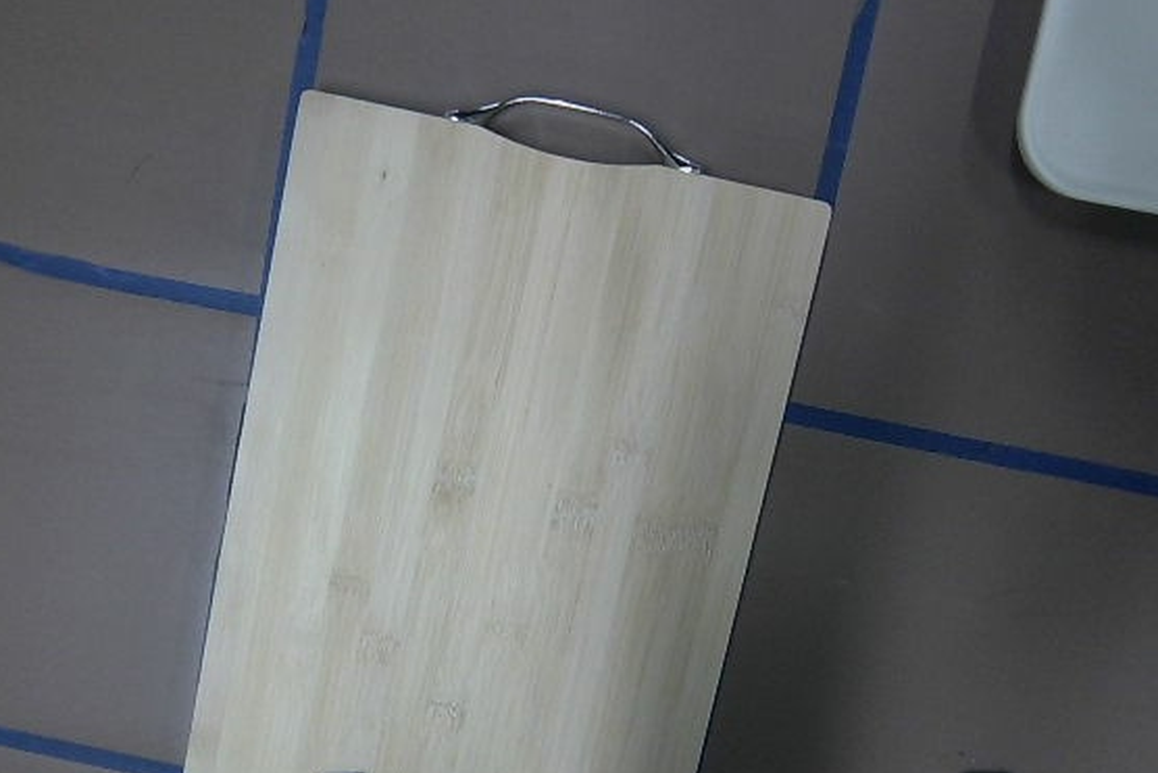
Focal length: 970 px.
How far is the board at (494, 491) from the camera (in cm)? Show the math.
Actual size ≈ 24.1 cm
Edges: (242, 436), (749, 547)
Size in the image = sqrt((749 - 242)^2 + (547 - 436)^2) = 519 px
Depth = focal length * actual size / size in the image = 970 * 24.1 / 519 = 45.0 cm
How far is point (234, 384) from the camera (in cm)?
45.5
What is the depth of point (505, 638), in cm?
45.4
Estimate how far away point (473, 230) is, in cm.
43.4
